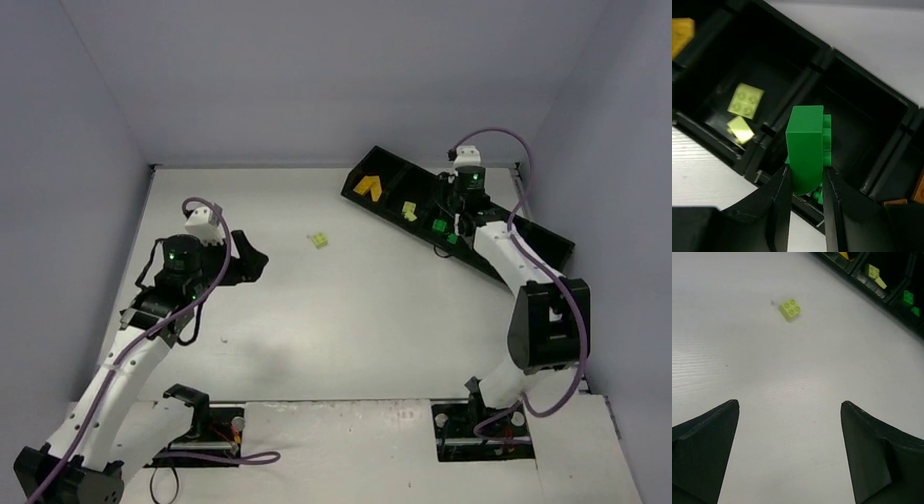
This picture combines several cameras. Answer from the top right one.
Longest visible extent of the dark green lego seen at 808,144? 5.2 cm.
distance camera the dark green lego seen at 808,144 12.1 cm.
